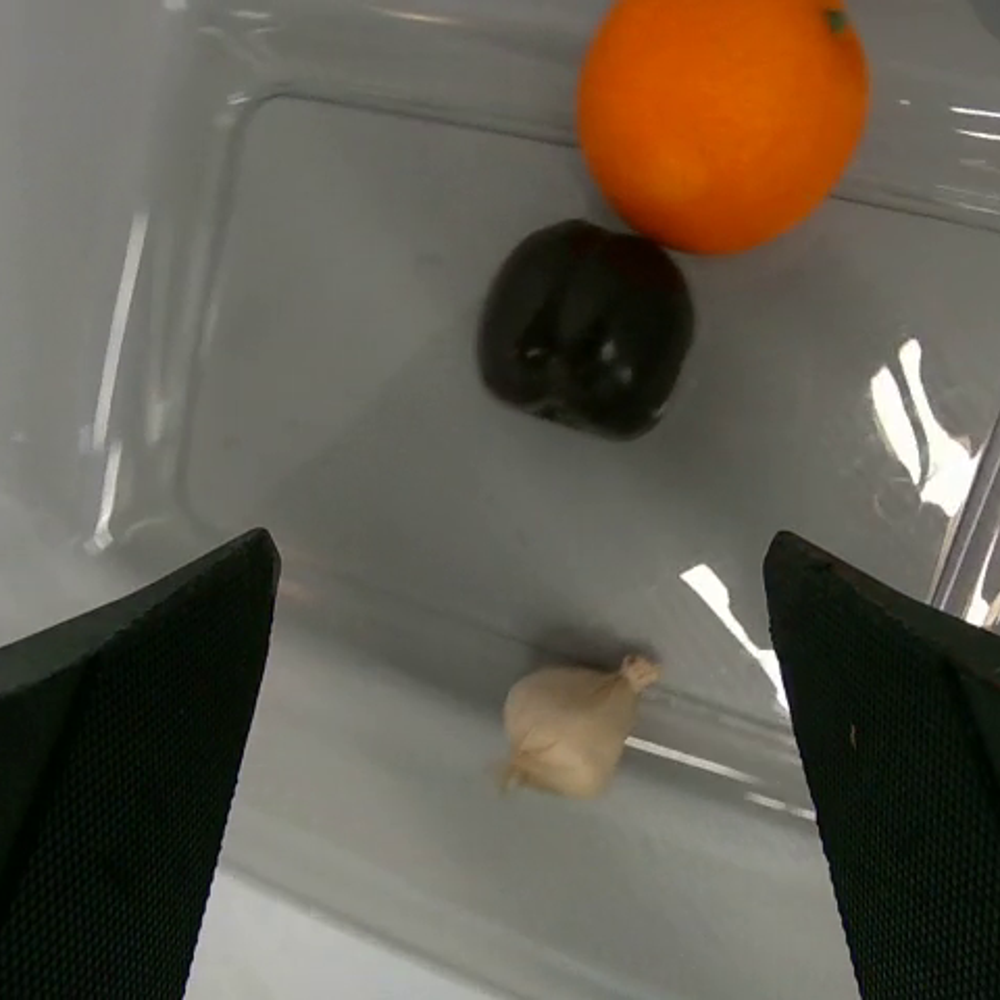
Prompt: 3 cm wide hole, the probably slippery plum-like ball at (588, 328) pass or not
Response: No

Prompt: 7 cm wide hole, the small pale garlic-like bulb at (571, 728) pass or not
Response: Yes

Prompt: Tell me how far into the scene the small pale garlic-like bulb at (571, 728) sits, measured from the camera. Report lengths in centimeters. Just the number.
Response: 25.7

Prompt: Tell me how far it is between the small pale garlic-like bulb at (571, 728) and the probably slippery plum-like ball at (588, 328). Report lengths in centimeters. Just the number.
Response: 12.3

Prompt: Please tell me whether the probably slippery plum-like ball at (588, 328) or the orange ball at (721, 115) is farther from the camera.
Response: probably slippery plum-like ball

